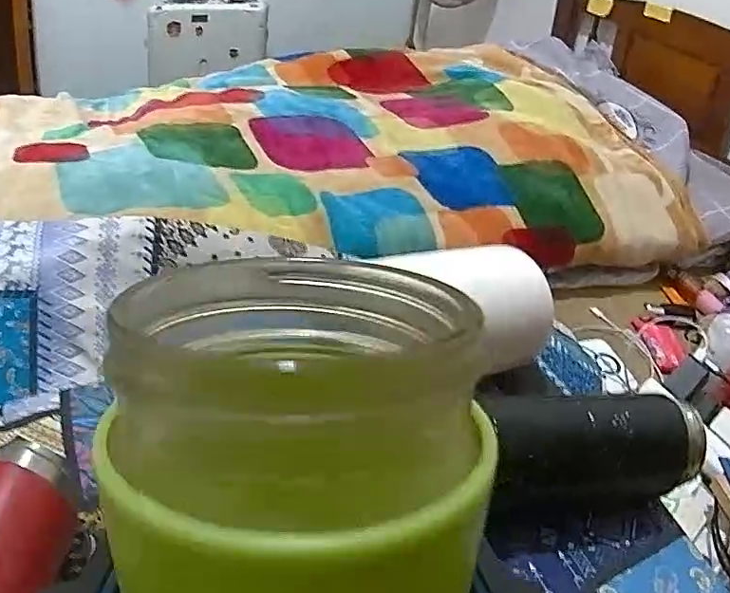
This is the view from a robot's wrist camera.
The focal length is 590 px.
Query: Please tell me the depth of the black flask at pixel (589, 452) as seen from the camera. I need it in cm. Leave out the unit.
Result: 27
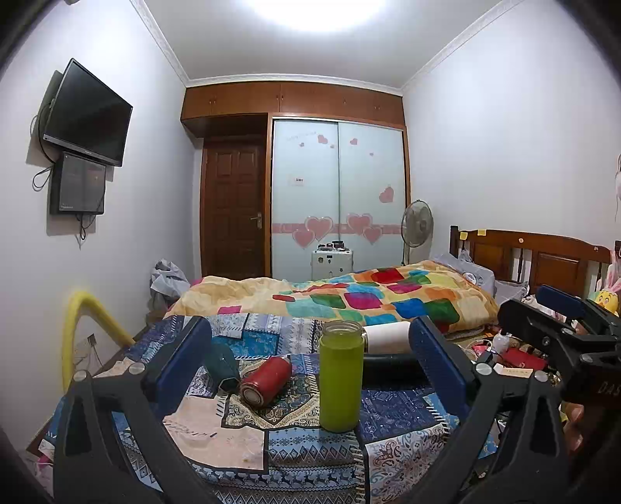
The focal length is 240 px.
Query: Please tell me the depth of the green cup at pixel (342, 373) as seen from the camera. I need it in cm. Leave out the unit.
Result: 28
